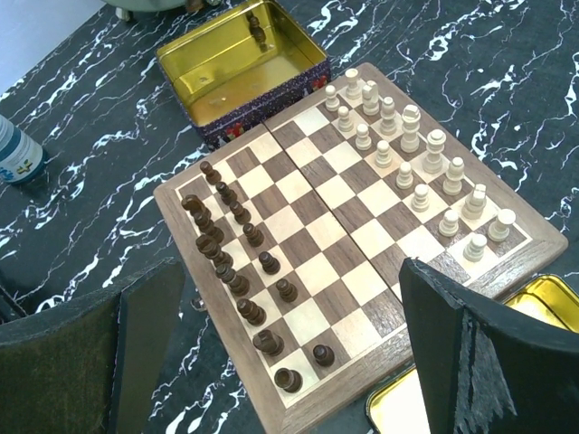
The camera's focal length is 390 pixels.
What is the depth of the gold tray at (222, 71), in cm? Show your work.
Actual span ~ 17.8 cm
Edge pixels: (174, 89), (299, 26)
Span in the image = sqrt((299 - 174)**2 + (89 - 26)**2) = 140 px
Distance = focal length * actual span / span in the image = 390 * 17.8 / 140 = 49.6 cm
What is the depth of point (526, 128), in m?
0.401
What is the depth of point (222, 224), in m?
0.388
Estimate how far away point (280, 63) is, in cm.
50.9
